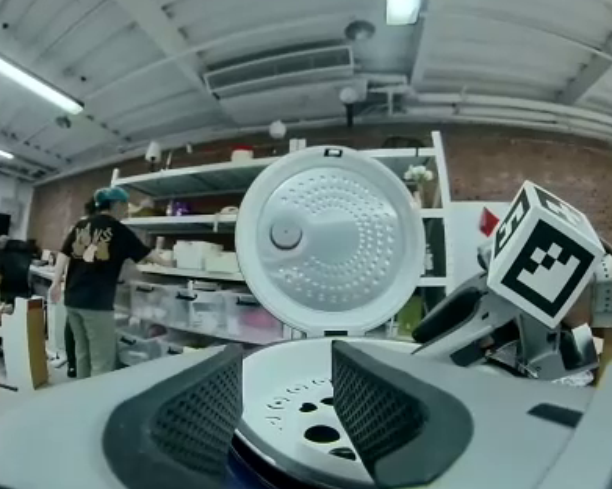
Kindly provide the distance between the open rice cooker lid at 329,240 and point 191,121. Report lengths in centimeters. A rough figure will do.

About 310 centimeters.

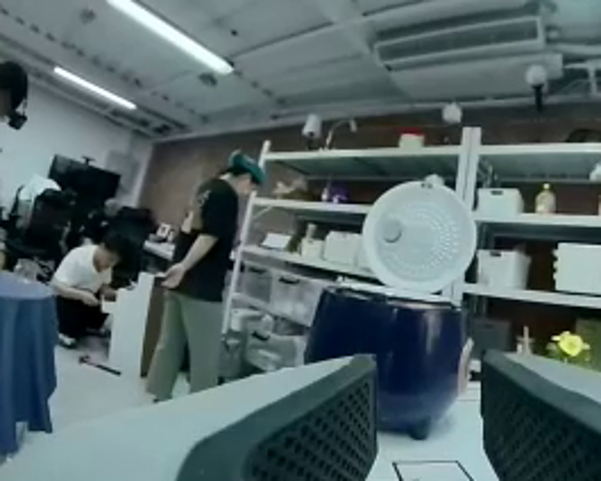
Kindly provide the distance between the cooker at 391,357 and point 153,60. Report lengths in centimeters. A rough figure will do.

About 459 centimeters.

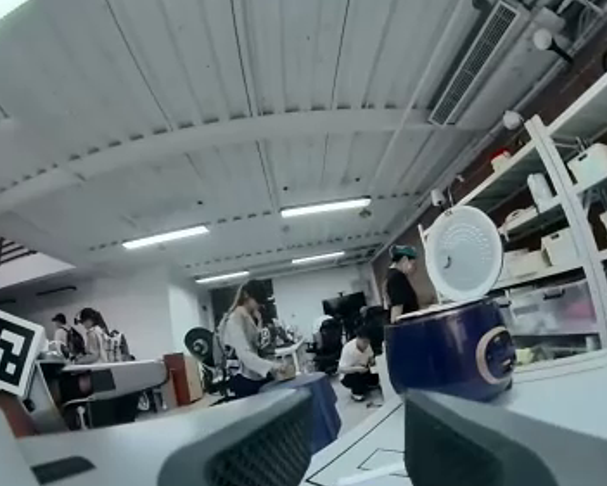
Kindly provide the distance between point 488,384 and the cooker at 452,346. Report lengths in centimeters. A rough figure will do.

About 10 centimeters.

